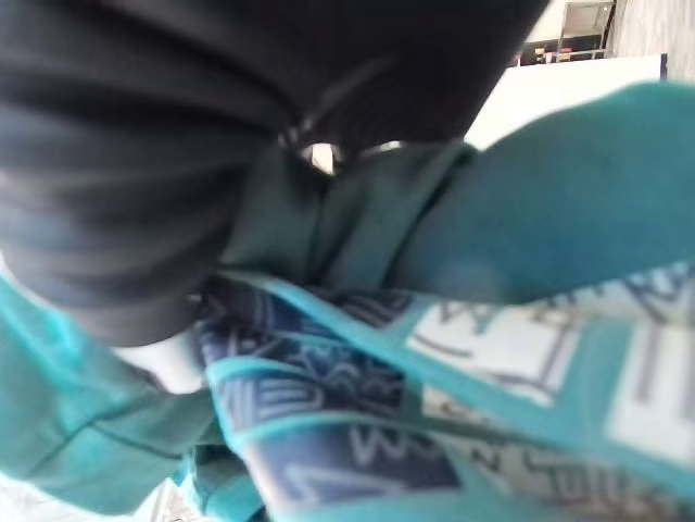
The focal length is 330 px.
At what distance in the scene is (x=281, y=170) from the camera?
0.218 feet

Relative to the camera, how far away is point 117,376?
3.36 inches

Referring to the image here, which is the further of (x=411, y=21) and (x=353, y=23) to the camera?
(x=411, y=21)

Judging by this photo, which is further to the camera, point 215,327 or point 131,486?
point 131,486

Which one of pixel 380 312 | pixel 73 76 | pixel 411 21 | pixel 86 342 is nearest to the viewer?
pixel 73 76

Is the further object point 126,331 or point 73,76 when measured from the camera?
point 126,331

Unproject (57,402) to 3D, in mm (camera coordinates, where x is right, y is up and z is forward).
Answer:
(-100, -45, 116)

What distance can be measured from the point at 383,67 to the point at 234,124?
97mm

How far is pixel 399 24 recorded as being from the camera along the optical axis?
11.2 centimetres

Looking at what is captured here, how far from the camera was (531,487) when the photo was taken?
58 mm

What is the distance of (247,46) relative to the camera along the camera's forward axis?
42mm

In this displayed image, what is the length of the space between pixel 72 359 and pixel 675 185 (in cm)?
13.0

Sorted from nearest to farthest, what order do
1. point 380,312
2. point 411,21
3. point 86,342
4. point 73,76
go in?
point 73,76 < point 380,312 < point 86,342 < point 411,21

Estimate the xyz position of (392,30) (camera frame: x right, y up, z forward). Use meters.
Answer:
(0.018, 0.084, 0.112)

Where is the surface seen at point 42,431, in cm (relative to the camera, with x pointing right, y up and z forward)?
(-10.3, -5.4, 11.3)

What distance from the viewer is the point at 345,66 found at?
8.5 cm

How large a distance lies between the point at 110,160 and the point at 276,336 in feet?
0.116

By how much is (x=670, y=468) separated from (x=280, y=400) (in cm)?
5.8

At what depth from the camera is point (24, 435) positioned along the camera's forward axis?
11.2 centimetres

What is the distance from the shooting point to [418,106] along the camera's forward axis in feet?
0.333

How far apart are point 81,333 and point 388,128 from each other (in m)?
0.100

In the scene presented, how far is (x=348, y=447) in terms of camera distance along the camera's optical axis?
65 mm

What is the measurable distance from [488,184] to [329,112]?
0.157 feet
